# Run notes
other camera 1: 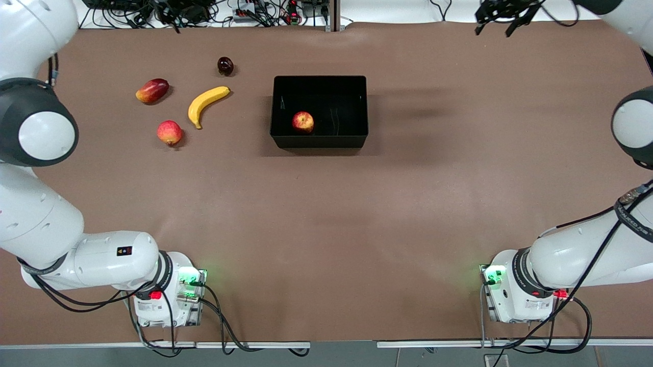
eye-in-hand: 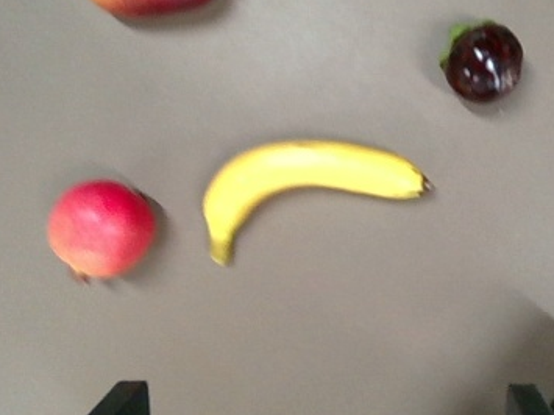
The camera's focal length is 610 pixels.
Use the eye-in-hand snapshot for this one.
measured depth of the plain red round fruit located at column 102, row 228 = 0.497 m
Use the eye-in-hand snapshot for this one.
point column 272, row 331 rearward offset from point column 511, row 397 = 0.394 m
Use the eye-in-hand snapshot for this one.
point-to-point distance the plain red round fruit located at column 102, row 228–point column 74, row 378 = 0.170 m
